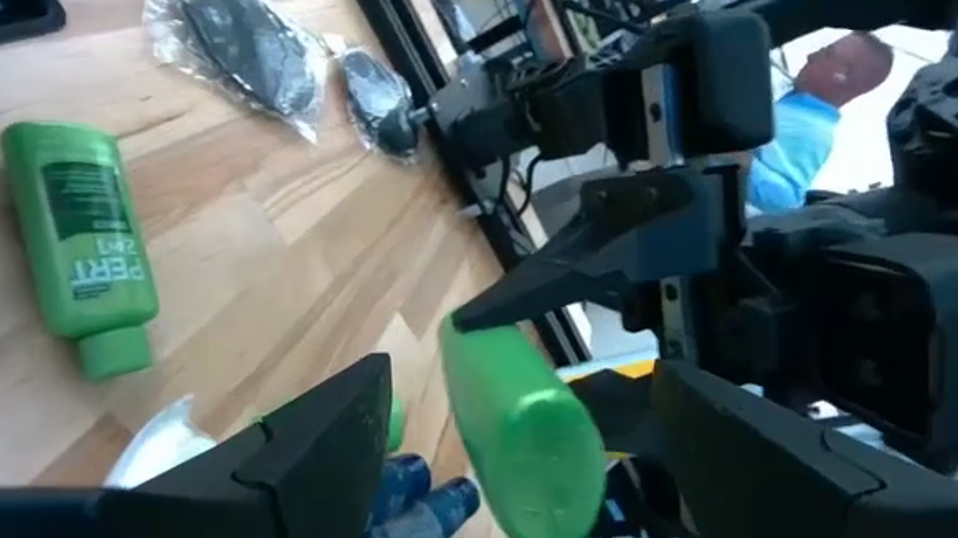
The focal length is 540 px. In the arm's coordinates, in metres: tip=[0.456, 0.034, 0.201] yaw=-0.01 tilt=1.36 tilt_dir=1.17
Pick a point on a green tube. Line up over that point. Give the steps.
Green tube: at (98, 302)
Going straight down, the gripper lands at: (499, 390)
Offset right in the image: about -0.030 m
Offset up in the image: about 0.073 m
Image right, in the arm's axes = (cos(yaw), sin(yaw)) = (cos(-0.01), sin(-0.01)) = (1.000, -0.010)
Image up, in the arm's axes = (-sin(yaw), cos(yaw)) = (0.010, 1.000)
Move = offset right * image right + offset up * image up = -0.030 * (1.000, -0.010) + 0.073 * (0.010, 1.000) = (-0.029, 0.073) m
Goal = tip + move = (0.456, 0.034) + (-0.029, 0.073) = (0.427, 0.107) m
Length of the move = sqrt((-0.029)^2 + 0.073^2) = 0.079 m
Lined up before moving (within 0.02 m)? 0.079 >= 0.02, so no
